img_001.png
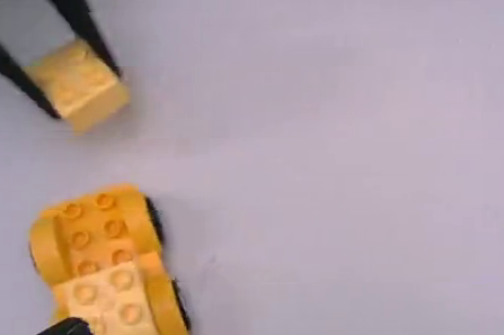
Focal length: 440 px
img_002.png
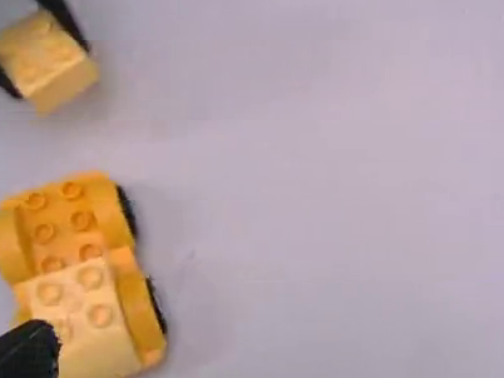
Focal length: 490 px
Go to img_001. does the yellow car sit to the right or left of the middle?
Left.
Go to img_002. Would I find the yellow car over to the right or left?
Left.
